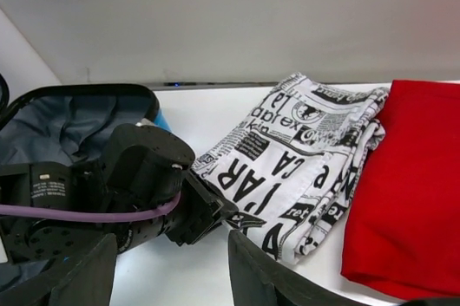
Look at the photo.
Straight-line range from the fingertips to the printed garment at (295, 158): 35.7 cm.
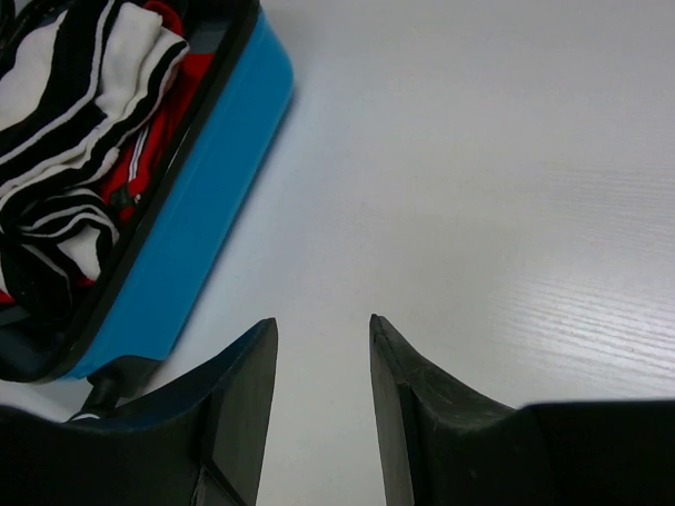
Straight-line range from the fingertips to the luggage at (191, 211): 26.3 cm.
